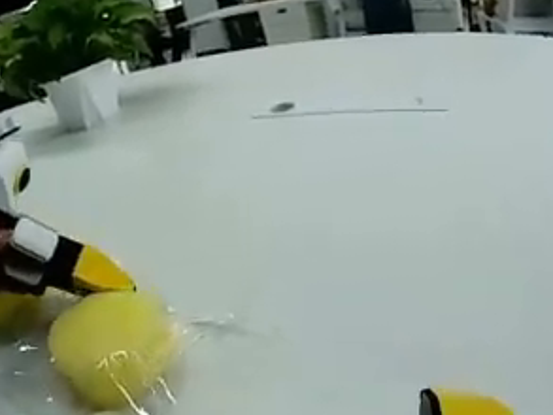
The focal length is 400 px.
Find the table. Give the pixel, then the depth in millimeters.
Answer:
(463, 231), 290 millimeters

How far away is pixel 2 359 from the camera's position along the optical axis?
24.1 centimetres

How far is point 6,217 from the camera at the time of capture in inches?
8.96

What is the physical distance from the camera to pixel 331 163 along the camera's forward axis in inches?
16.61

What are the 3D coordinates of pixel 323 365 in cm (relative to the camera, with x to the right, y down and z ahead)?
(3.0, 8.9, 21.6)

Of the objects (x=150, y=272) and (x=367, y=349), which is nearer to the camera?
(x=367, y=349)

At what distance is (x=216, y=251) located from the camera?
1.062ft

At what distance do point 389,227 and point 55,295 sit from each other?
0.951 ft

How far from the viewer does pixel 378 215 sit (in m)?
0.328

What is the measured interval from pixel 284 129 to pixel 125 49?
0.433m

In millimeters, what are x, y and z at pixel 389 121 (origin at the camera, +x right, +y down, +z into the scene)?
(148, -108, 488)

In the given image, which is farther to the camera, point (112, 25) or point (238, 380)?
point (112, 25)

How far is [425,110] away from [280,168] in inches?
9.18

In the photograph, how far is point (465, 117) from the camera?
1.527ft

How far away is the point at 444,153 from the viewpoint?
396 millimetres

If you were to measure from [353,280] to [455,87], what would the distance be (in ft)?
1.454

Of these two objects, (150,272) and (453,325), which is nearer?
(453,325)

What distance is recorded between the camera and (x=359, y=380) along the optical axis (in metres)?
0.203
